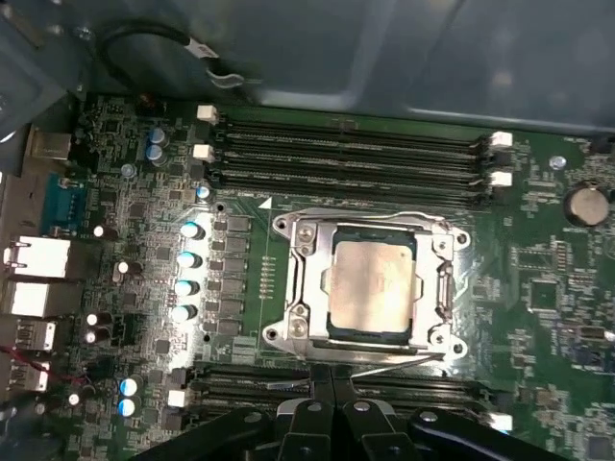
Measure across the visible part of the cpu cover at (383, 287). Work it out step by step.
Real size ≈ 8.2 cm
Opposite edges: (287, 285), (452, 290)
Size in the image = √((452 − 287)² + (290 − 285)²) = 165 px
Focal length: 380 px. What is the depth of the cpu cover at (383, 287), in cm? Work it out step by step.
Distance = focal length × real size / size in the image = 380 × 8.2 / 165 = 18.9 cm
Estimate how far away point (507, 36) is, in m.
0.14
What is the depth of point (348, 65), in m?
0.17
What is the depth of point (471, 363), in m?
0.19
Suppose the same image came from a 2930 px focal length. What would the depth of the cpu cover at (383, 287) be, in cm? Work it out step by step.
Distance = focal length × real size / size in the image = 2930 × 8.2 / 165 = 145.6 cm
